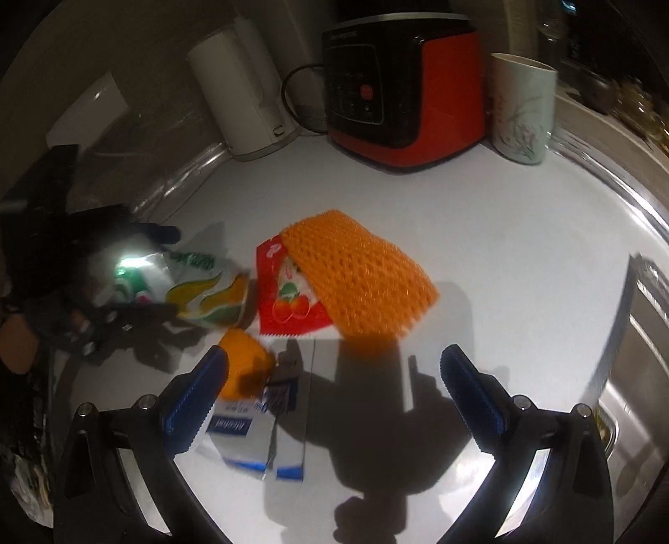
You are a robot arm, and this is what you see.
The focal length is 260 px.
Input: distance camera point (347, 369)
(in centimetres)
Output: 17.5 centimetres from the camera.
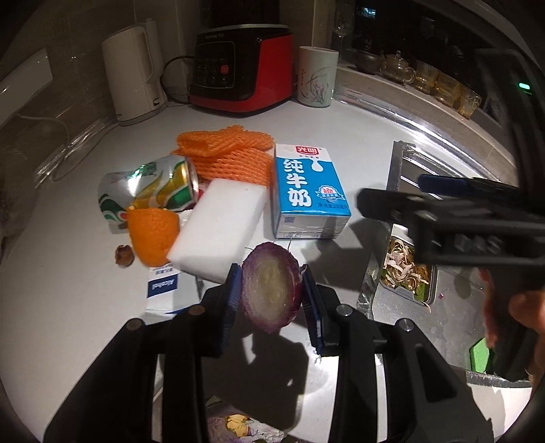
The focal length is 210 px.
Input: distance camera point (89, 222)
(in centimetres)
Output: 21.8 centimetres from the camera.
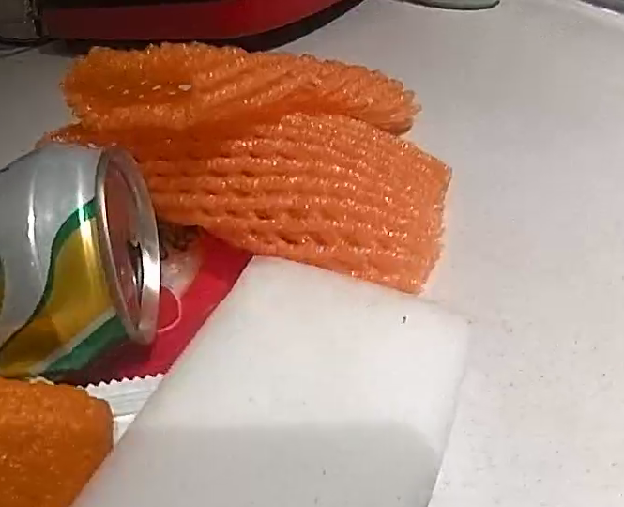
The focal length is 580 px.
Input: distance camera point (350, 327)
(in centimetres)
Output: 12.6 centimetres from the camera.
